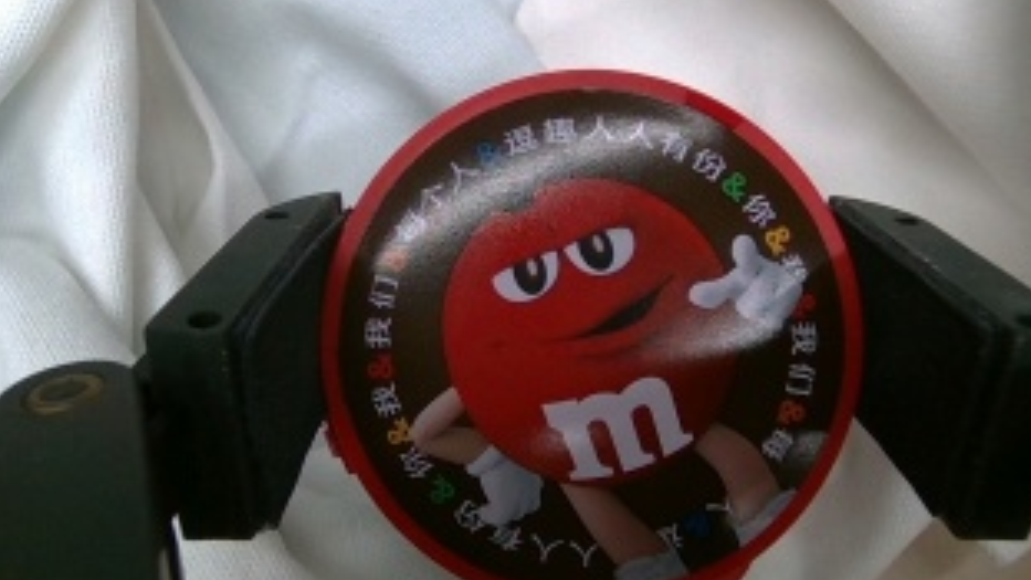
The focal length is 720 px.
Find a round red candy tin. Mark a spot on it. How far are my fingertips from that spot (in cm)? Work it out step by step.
Where the fingertips would meet: pixel (601, 258), depth ~ 11.2 cm
Round red candy tin: pixel (591, 319), depth ~ 7.5 cm
Forward = object depth - fingertip depth = 7.5 - 11.2 = -3.7 cm
Right of the fingertips ~ -0.4 cm
Down from the fingertips ~ 0.6 cm
Straight-line distance = sqrt(forward**2 + right**2 + down**2) = sqrt((-3.7)**2 + (-0.4)**2 + 0.6**2) = 3.8 cm
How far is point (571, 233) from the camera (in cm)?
7.5
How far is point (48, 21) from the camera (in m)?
0.122
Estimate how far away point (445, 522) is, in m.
0.074
